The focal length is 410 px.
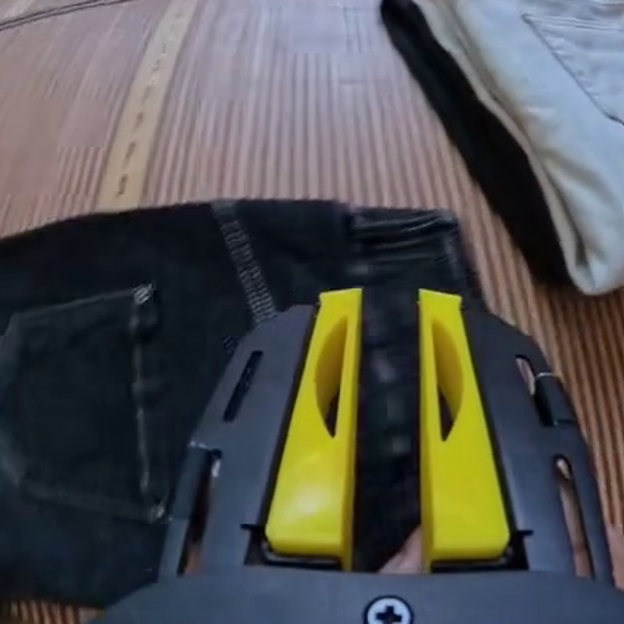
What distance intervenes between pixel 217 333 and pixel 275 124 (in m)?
0.269

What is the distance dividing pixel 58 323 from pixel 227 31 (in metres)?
0.476

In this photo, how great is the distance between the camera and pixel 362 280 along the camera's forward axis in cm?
33.9

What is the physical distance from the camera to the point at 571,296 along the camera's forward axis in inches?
14.96

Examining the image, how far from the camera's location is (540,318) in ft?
1.225

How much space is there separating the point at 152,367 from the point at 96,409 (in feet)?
0.225

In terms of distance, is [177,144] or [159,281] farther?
[177,144]

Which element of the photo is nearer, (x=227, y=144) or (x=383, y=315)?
(x=383, y=315)

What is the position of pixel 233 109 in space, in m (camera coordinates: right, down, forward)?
(-0.106, -0.250, 0.482)

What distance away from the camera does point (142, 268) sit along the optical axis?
1.223 feet

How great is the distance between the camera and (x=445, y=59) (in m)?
0.441

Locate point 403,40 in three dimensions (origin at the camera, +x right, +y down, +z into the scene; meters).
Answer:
(0.117, -0.388, 0.501)

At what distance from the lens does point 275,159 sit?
0.449 m

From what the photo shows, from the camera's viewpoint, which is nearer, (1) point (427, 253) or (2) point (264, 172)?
(1) point (427, 253)

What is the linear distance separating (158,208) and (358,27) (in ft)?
1.383

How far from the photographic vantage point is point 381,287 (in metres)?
0.335

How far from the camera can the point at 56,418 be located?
1.141 feet

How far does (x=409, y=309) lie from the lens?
0.326 meters

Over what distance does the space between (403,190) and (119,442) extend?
373 mm

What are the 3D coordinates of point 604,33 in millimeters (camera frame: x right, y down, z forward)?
(385, -390, 390)

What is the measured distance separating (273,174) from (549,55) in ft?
1.136
